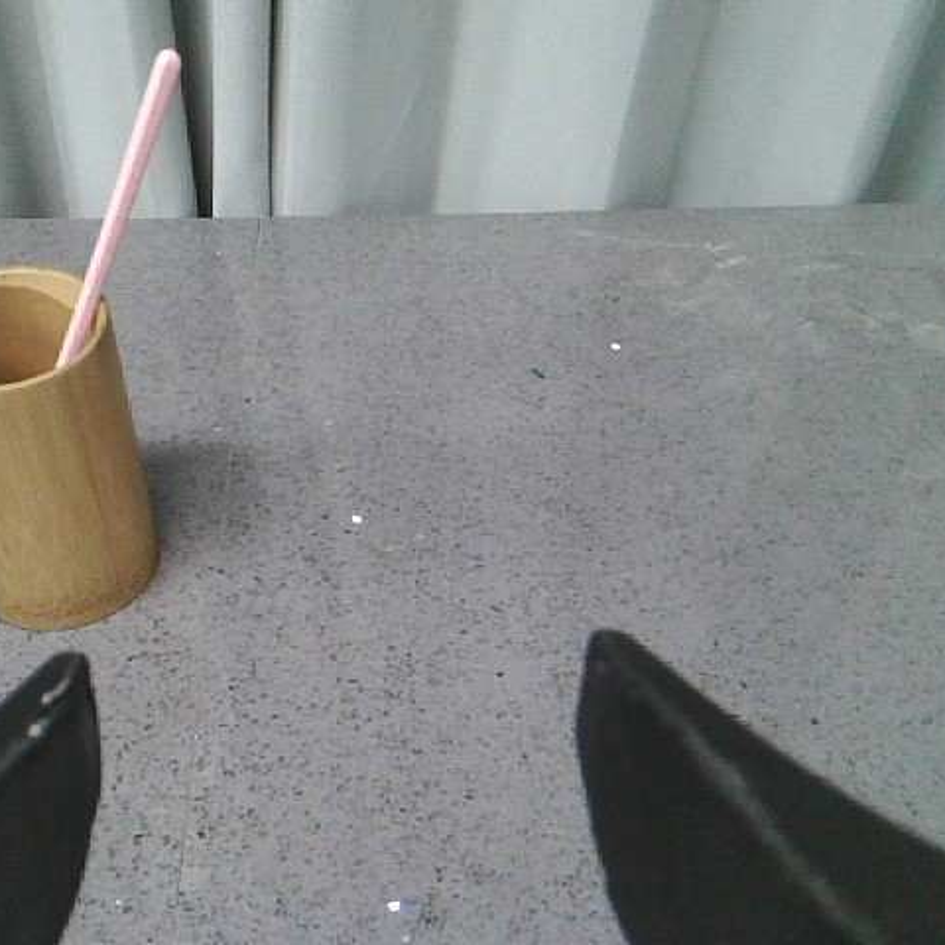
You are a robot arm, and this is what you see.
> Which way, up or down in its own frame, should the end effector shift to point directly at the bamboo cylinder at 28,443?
down
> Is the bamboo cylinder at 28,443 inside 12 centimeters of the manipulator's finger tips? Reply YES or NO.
NO
